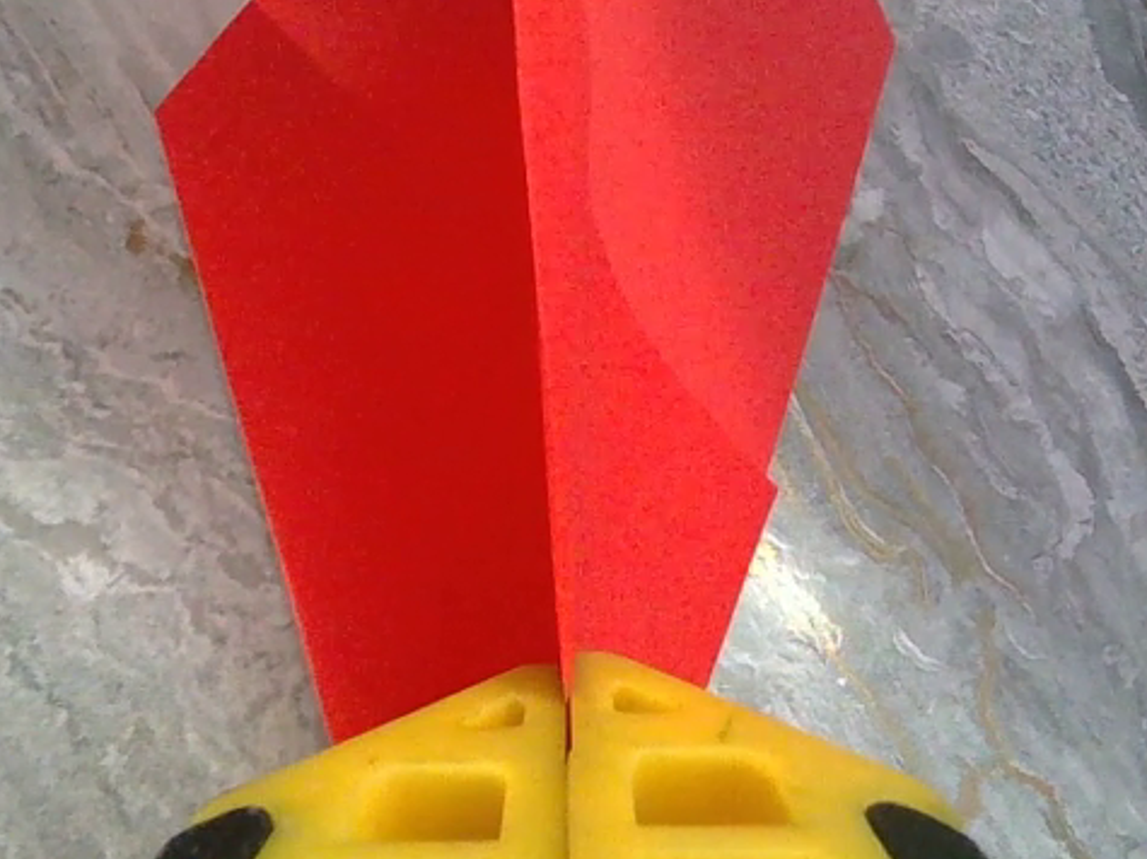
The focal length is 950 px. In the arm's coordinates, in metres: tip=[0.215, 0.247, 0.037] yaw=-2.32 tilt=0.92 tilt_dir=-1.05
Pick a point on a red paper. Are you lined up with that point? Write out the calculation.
Red paper: at (515, 228)
Going straight down, the gripper lands at: (499, 720)
Error right in the image ≈ -0.001 m
Error up in the image ≈ 0.064 m
Image right, in the arm's axes = (cos(yaw), sin(yaw)) = (cos(-2.32), sin(-2.32)) = (-0.681, -0.732)
Image up, in the arm's axes = (-sin(yaw), cos(yaw)) = (0.732, -0.681)
Move = error right * image right + error up * image up = -0.001 * (-0.681, -0.732) + 0.064 * (0.732, -0.681) = (0.048, -0.043) m
Target = tip + move = (0.215, 0.247) + (0.048, -0.043) = (0.263, 0.204) m
Distance to move = sqrt(0.048^2 + (-0.043)^2) = 0.064 m
Lined up (within 0.02 m)? 0.064 >= 0.02, so no
